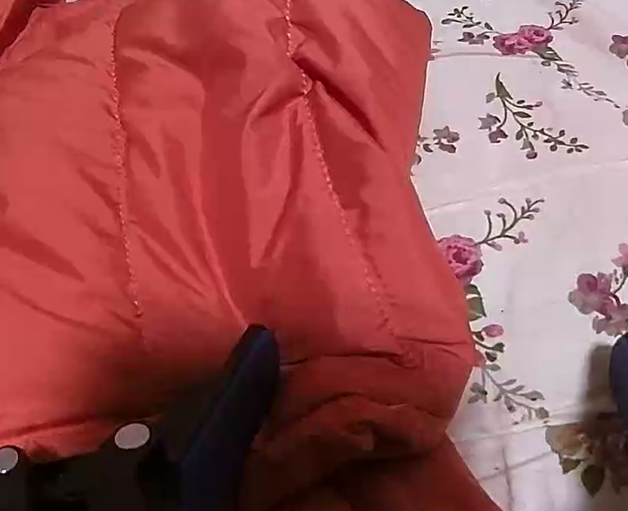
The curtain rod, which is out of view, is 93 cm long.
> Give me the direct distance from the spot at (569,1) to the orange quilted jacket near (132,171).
20.8 cm
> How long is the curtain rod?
The curtain rod is 93 cm long.
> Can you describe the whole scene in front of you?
A padded red-orange garment, possibly a jacket, with lines of stitching fills the left and middle of my view. It lies on a white cloth printed with pink flowers and green leafy stems. The dark blue and black parts of my gripper show along the bottom, and a bit more is at the right edge.
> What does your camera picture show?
It shows a puffy red-orange quilted garment lying on a white floral fabric, with parts of my dark gripper at the bottom and right edge.
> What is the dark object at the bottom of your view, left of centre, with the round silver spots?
Part of your gripper
